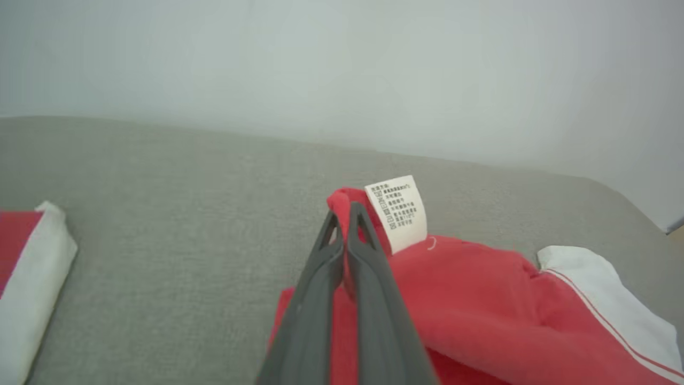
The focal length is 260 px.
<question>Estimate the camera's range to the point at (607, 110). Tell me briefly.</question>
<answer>Close to 555 mm.</answer>
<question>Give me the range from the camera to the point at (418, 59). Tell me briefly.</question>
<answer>459 mm, roughly.</answer>
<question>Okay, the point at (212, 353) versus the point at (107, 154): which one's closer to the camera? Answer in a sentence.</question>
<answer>The nearer one is the point at (212, 353).</answer>
